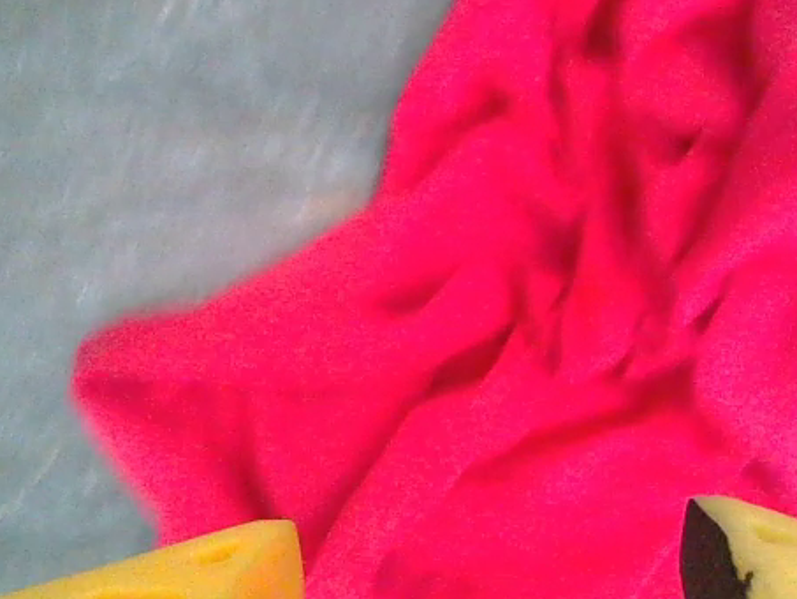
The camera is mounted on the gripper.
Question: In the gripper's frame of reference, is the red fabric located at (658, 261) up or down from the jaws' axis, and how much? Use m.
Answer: Down: 0.03 m

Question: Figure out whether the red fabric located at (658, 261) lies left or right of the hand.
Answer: Right

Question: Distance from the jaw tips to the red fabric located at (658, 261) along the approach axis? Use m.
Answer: 0.15 m

